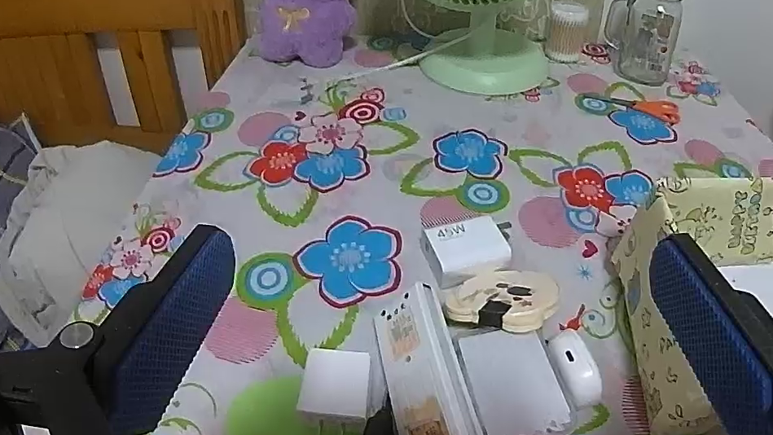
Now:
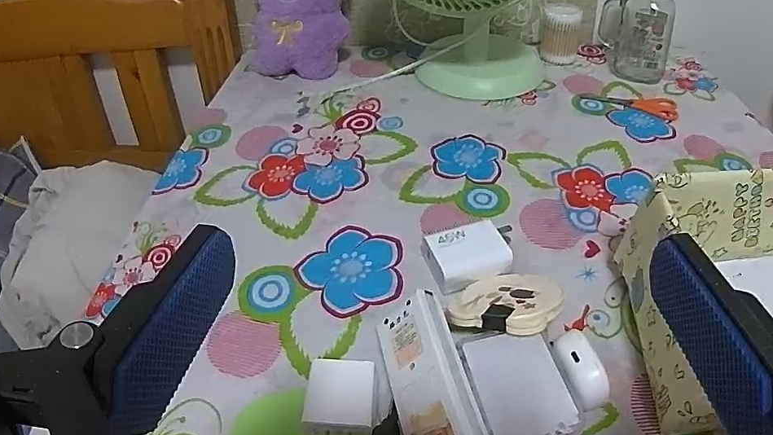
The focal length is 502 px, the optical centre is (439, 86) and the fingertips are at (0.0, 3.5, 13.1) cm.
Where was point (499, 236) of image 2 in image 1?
[498, 232]
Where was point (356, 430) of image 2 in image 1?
[350, 421]
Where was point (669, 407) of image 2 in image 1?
[660, 410]
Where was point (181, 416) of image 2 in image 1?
[175, 401]
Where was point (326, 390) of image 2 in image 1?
[321, 380]
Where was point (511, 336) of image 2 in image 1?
[506, 333]
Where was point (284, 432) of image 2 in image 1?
[278, 419]
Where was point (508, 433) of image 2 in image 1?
[500, 429]
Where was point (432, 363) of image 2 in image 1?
[427, 357]
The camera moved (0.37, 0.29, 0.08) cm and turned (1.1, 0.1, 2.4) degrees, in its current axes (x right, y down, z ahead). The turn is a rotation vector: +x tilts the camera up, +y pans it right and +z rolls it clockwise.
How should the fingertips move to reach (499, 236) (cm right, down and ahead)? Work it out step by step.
Match in image 1: (498, 232)
Lens distortion: small
Corrected for the turn = (498, 232) rotated by (-1.1, -0.1, -2.4) degrees = (504, 240)
Disparity in x = 504 - 499 = 5 px, too small to triangulate
Depth by eye ≈ 37.1 cm
Right of the camera ≈ 4.6 cm
Down from the camera ≈ 11.5 cm
From the fingertips = (right, down, depth) - fingertips = (4.6, 11.5, 37.1) - (0.0, 3.5, 13.1) = (4.6, 8.0, 24.0) cm
Is that point where the fingertips would close? no
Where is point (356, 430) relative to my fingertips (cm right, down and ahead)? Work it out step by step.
Match in image 1: (350, 421)
Lens distortion: too large to triangulate
Depth by eye ≈ 22.7 cm
Right of the camera ≈ -4.6 cm
Down from the camera ≈ 19.0 cm
From the fingertips = (right, down, depth) - fingertips = (-4.6, 19.0, 22.7) - (0.0, 3.5, 13.1) = (-4.6, 15.5, 9.6) cm
Is that point where the fingertips would close? no
